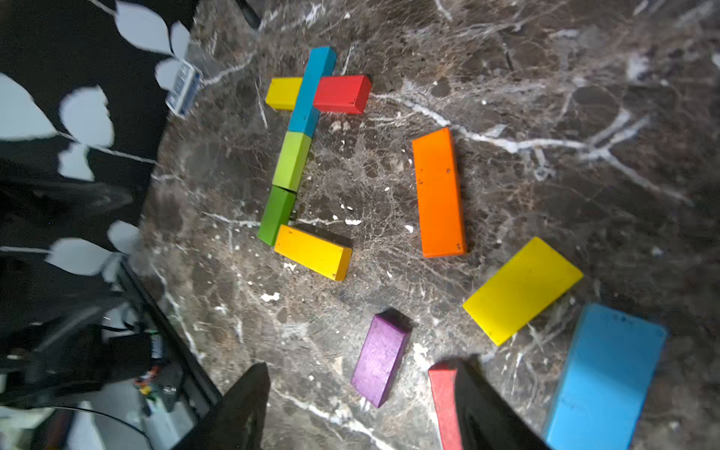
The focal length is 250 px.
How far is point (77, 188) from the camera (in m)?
0.18
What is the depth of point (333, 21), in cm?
29.6
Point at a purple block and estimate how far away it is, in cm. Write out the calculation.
Position in the image: (379, 358)
Edge pixels: (365, 397), (392, 324)
Apparent span = √((392 − 365)² + (397 − 324)²) = 78 px
Real span ≈ 5.8 cm
Distance from the camera = focal length × real span / apparent span = 250 × 5.8 / 78 = 18.6 cm
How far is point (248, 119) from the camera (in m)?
0.37
